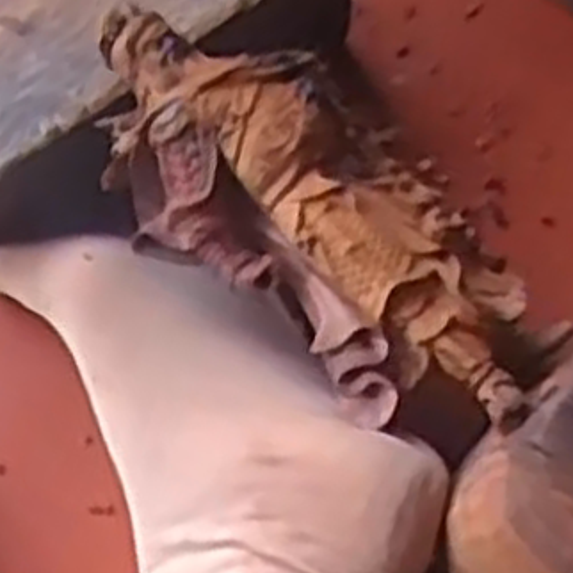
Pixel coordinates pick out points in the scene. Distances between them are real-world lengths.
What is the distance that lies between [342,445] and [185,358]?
0.065m

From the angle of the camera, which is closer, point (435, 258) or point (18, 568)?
point (435, 258)

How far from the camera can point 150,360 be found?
1.530 feet

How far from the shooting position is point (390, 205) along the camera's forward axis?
0.460 meters

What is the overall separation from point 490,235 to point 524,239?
0.015 m

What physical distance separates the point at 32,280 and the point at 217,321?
75mm

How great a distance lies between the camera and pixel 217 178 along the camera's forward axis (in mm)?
460

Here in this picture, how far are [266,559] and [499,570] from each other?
0.234ft

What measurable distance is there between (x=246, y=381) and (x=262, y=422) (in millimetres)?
18

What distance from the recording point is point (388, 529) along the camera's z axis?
0.424m

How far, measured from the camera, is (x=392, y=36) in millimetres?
590

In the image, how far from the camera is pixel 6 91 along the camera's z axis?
506mm

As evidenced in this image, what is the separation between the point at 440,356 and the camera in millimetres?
442

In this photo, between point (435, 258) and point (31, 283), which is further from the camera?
point (31, 283)

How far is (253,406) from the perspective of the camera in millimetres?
448

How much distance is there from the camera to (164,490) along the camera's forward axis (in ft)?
1.510

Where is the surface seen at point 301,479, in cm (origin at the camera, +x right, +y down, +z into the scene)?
(0.4, 6.1, 43.1)

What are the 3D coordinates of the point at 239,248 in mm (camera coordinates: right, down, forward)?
(-16, -13, 459)

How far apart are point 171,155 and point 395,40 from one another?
6.69 inches

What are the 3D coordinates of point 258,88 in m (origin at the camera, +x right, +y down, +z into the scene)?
(-0.009, -0.069, 0.457)
